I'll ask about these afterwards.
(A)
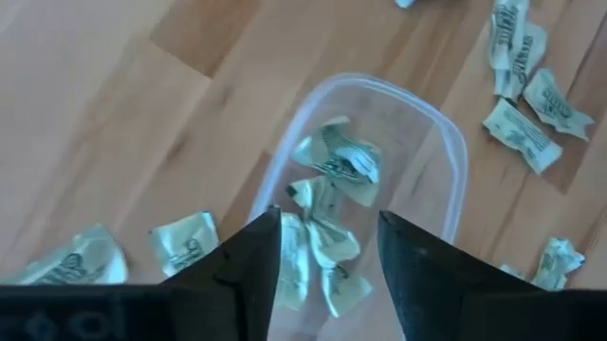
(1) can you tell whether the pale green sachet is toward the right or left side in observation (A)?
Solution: left
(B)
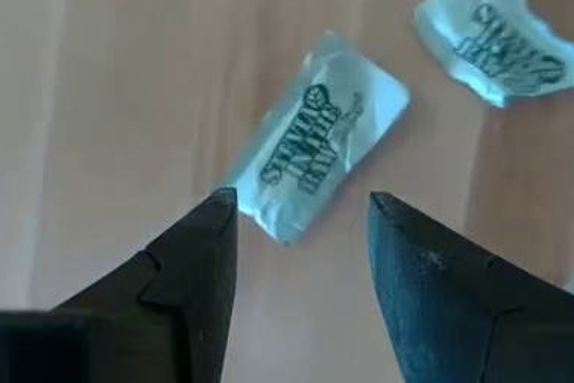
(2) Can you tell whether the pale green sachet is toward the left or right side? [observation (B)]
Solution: right
